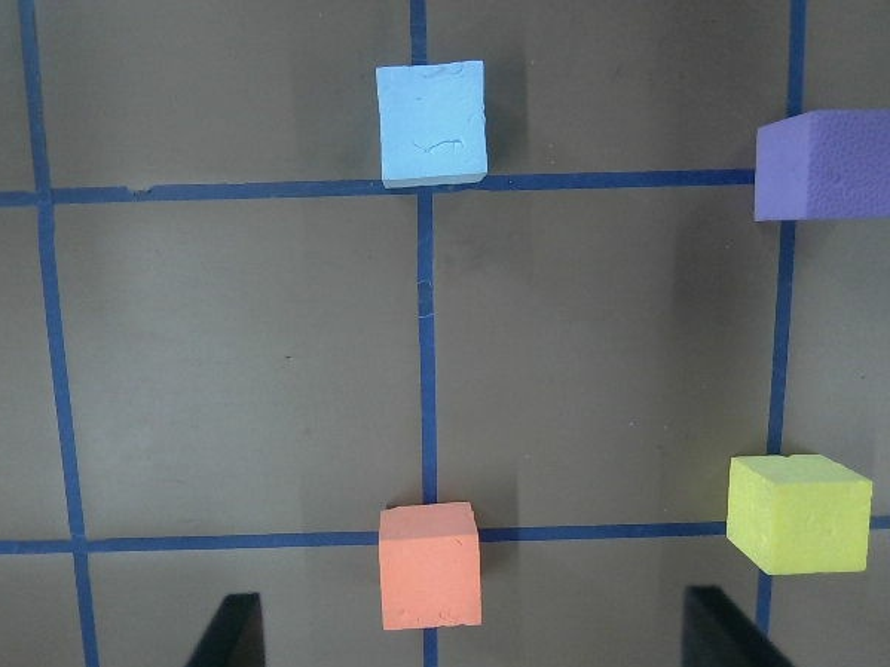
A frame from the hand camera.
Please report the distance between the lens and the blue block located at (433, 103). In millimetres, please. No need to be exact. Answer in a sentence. That's 378 millimetres.
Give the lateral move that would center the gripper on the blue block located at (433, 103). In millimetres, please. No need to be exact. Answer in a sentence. I'd say 4 millimetres left.
